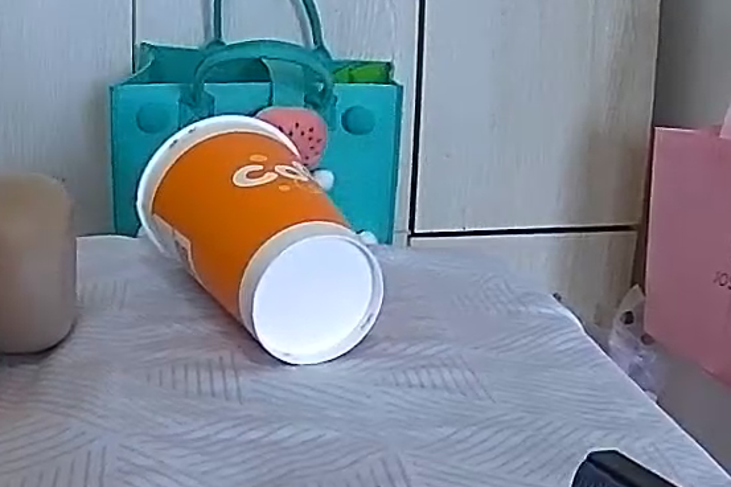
If the robot turns its camera a little to the right, does the orange cup move toward the middle of the view?
Answer:
No.
Assuming x increases rightward, does the orange cup have a smaller x-coordinate than the image's centre pixel?
Answer:
Yes.
